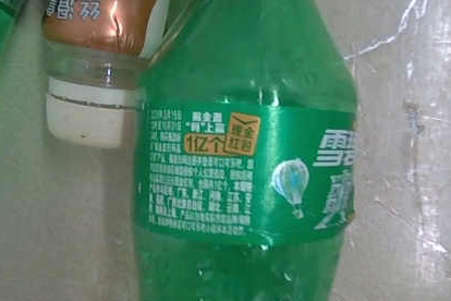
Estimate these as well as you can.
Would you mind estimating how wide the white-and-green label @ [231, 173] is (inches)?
About 1.2 in across.
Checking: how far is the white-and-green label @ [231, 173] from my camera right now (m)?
Its depth is about 0.093 m.
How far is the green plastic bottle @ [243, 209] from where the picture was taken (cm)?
Roughly 9.4 cm from the viewpoint.
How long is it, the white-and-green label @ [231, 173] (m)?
close to 0.054 m
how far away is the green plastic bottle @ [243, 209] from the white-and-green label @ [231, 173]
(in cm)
Around 0.8 cm.
